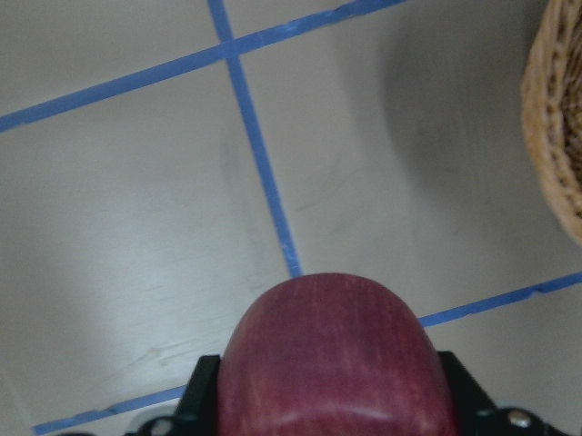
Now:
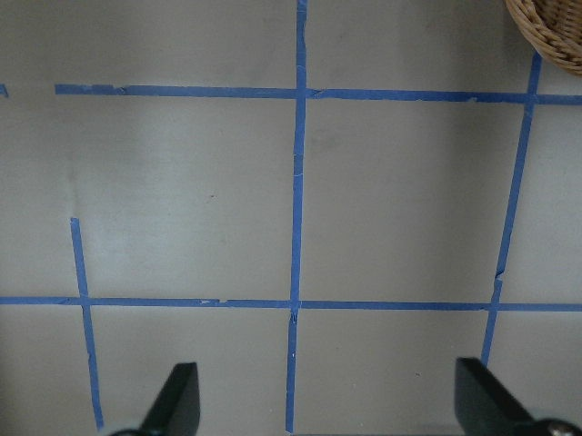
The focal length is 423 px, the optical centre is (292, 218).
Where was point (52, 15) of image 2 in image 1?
[6, 360]
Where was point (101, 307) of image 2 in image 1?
out of view
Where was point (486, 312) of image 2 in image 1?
out of view
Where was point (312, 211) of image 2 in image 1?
out of view
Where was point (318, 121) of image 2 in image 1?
hidden
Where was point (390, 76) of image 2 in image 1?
[425, 300]
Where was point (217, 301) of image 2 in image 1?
out of view
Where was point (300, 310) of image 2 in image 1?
out of view
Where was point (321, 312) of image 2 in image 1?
out of view
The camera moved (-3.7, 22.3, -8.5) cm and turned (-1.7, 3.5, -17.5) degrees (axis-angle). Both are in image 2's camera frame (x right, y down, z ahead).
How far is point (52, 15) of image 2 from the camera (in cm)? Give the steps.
In image 1: (6, 360)
Lens distortion: small
With the camera's turn undone = (6, 360) rotated by (1.7, -3.5, 17.5) degrees = (-60, 253)
Shift in y = 253 - 15 = 238 px
Pixels from centre = 253 - 218 = 35 px
Depth = (focal length × move down - pixels from centre × move ahead) / shift = (423 × 22.3 - 35 × (-8.5)) / 238 = (9432.9 - (-297.5)) / 238 = 9730.4 / 238 = 40.9 cm
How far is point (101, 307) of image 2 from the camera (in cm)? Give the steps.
In image 1: out of view, so can't triangulate
Estimated depth ≈ 49.6 cm
